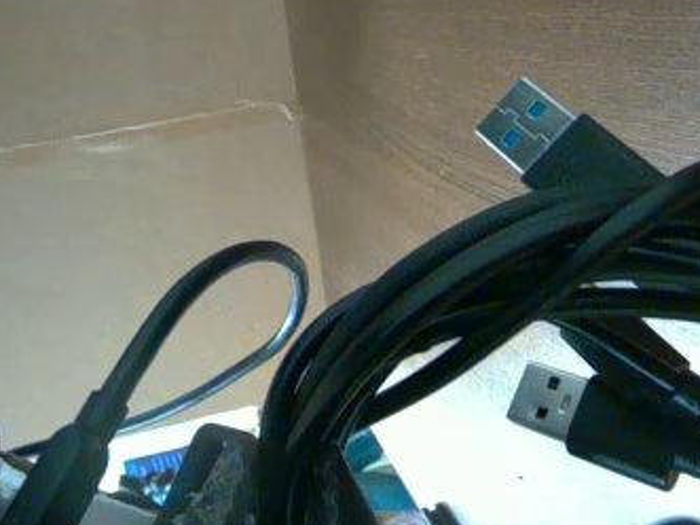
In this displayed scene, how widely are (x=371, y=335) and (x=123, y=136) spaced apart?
0.751 m

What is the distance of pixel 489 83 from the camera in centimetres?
38.7

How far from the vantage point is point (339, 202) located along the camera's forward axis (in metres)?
0.764

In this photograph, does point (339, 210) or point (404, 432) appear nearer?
point (404, 432)

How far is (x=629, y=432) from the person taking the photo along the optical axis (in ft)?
0.384

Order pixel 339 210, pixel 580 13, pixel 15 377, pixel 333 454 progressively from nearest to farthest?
1. pixel 333 454
2. pixel 580 13
3. pixel 339 210
4. pixel 15 377

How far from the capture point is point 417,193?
53.0cm

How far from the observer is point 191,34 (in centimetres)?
76.3

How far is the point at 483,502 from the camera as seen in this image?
1.805ft

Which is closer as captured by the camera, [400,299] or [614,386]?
[400,299]

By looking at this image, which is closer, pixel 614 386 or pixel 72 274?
pixel 614 386

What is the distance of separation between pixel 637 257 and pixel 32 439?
35.95 inches

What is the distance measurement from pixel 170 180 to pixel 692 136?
0.651 m

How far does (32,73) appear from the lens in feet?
2.367

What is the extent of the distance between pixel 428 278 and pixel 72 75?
75.1cm

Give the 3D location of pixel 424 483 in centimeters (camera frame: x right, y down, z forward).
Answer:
(7.1, 21.6, 69.5)

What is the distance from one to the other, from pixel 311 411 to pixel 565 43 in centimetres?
27.4

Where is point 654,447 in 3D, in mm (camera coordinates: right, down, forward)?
(49, 30, 117)

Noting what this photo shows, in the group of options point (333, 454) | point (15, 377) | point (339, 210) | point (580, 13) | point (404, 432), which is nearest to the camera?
point (333, 454)

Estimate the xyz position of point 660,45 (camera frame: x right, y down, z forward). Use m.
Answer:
(0.115, -0.081, 0.258)

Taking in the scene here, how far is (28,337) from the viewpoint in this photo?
32.16 inches

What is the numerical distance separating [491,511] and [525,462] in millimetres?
100

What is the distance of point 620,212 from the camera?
0.294ft
